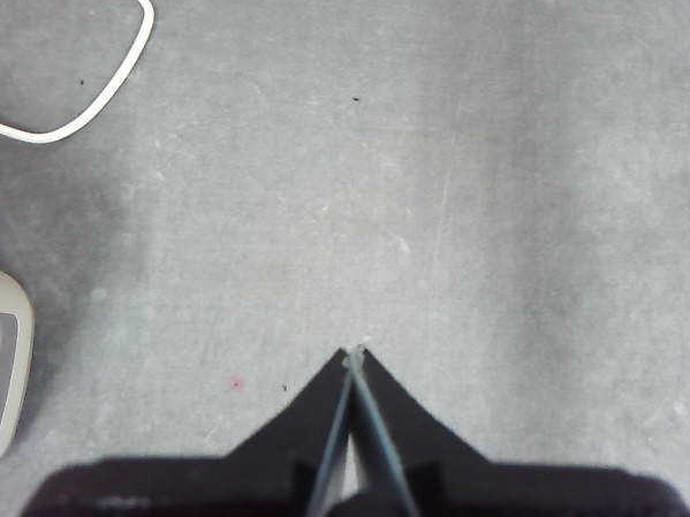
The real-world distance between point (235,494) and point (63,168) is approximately 16.8 inches.
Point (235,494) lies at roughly 2.1 inches from the camera.
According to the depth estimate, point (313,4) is 18.3 inches from the camera.
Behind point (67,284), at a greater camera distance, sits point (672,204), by 3.0 inches.
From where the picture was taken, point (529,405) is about 16.9 inches away.
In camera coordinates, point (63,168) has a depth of 16.3 inches.
